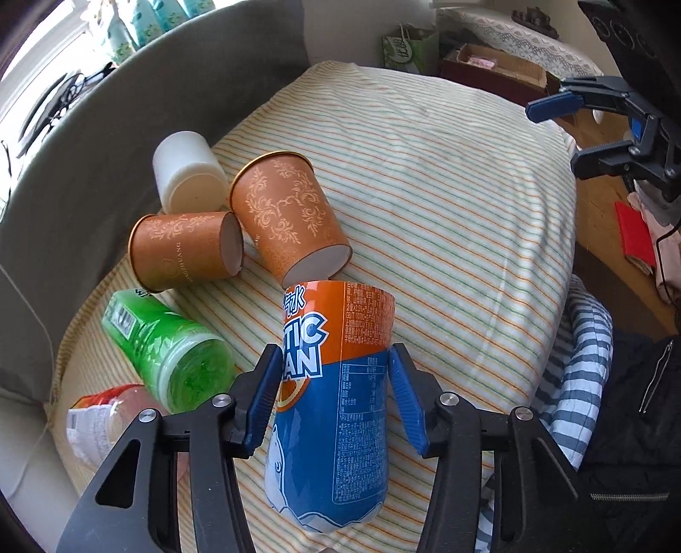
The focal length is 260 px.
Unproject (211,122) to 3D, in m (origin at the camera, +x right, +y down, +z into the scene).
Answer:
(-0.185, -0.237, 0.303)

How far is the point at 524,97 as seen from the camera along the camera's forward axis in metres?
0.423

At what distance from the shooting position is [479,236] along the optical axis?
0.593 ft

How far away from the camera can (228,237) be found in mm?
182

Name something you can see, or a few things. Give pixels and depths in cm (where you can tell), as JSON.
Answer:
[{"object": "white jar", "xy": [190, 177], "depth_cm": 19.0}, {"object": "clear wrapped bottle", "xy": [107, 417]}]

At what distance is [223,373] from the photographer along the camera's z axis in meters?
0.159

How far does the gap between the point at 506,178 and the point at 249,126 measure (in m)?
0.315

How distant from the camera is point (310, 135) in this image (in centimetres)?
26.5

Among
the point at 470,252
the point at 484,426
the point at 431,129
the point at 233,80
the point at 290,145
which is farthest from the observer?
the point at 233,80

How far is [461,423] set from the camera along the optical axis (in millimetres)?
63

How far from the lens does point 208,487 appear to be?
41 millimetres

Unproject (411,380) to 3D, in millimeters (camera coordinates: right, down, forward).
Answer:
(27, 36, 88)

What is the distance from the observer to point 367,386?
0.333 ft

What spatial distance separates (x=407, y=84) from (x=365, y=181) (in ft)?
0.689

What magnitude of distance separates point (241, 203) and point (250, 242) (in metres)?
0.058

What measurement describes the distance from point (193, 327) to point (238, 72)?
38.2 cm

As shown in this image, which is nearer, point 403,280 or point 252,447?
point 252,447
